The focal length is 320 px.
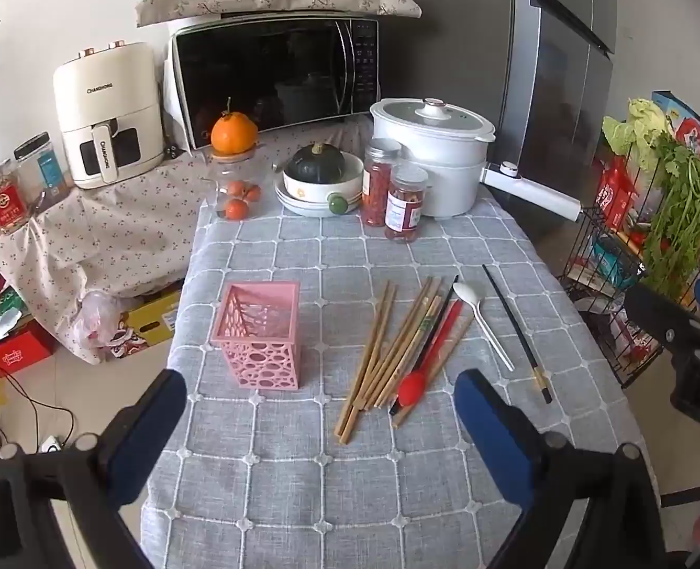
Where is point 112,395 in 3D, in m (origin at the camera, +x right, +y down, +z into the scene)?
(-0.558, 0.270, 0.581)

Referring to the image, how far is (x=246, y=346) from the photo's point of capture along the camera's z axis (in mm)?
274

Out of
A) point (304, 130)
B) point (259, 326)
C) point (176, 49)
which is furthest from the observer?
point (304, 130)

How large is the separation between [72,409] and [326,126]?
3.110 feet

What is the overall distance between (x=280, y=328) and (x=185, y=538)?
252mm

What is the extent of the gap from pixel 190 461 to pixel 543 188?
0.653 m

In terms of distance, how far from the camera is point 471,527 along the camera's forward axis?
0.726 ft

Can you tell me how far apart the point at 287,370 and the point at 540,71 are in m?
0.733

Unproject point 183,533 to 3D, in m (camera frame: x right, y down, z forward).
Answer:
(-0.144, 0.230, 0.198)

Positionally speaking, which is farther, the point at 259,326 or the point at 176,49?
the point at 176,49

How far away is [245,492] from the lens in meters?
0.243

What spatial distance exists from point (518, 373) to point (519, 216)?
1.947 feet

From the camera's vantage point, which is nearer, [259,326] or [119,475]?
[119,475]

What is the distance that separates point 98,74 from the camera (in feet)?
1.147

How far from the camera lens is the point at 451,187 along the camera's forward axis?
0.514m

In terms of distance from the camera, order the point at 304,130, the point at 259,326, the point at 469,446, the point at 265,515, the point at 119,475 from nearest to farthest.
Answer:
the point at 119,475, the point at 265,515, the point at 469,446, the point at 259,326, the point at 304,130

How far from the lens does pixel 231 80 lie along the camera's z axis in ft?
1.577

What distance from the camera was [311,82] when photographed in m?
0.578

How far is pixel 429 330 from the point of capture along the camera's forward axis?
394 millimetres

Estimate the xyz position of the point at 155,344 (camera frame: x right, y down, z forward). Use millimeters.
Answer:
(-487, 154, 695)

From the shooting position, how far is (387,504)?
0.244 metres

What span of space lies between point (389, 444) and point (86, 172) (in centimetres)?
70.0

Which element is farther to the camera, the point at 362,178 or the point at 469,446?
the point at 362,178
